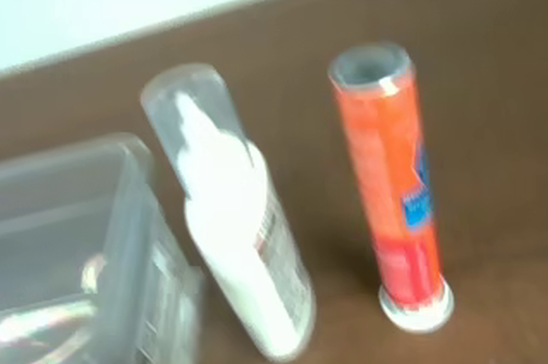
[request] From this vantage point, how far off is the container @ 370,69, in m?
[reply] 0.191 m from the camera.
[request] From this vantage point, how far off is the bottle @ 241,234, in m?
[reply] 0.224 m from the camera.
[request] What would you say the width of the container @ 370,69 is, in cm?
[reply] 2.7 cm or so.
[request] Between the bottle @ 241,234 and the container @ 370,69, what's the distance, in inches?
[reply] Just about 3.2 in.
